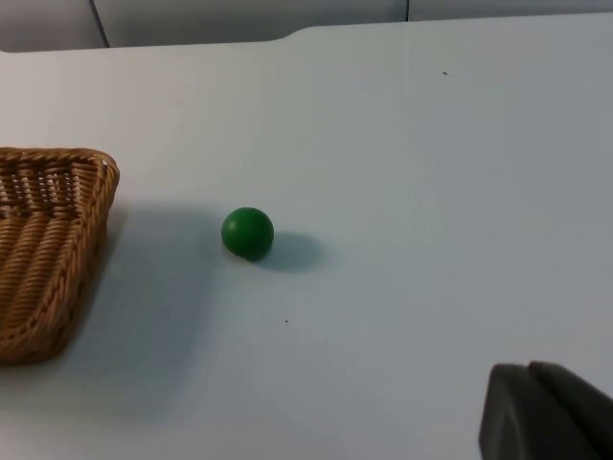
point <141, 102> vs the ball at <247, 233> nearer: The ball at <247, 233>.
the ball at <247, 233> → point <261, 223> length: 1.4 cm.
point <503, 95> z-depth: 63.1 cm.
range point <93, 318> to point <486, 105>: 44.3 cm.
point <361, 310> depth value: 45.9 cm.
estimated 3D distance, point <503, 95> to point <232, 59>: 31.8 cm.
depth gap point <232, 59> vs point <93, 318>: 24.1 cm.
